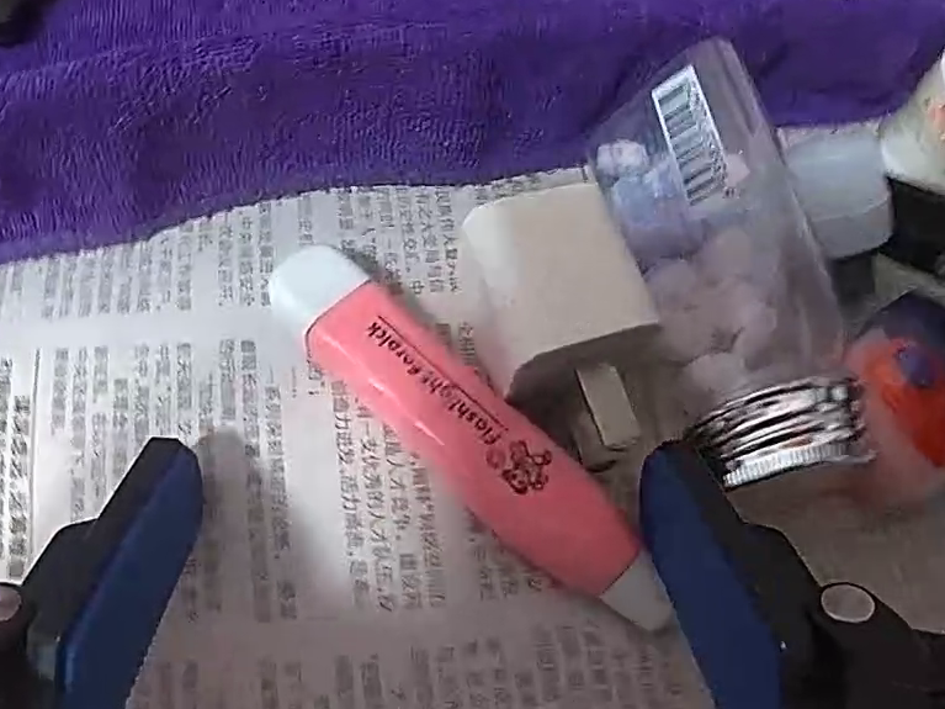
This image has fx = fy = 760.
Verify: width of the pink highlighter > 3 cm?
Answer: no
distance camera the white charger plug
Report lengths in centimeters. Tell me briefly.
Answer: 11.5 cm.
